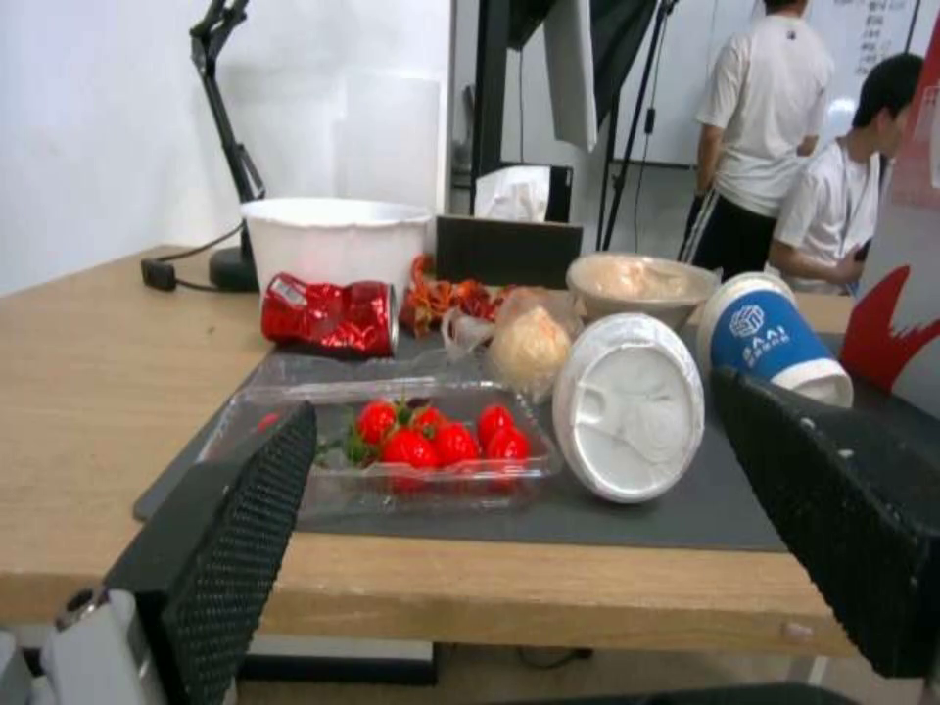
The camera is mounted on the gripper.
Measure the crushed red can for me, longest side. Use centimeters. ~12.7 cm
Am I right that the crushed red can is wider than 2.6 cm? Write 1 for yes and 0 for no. 1
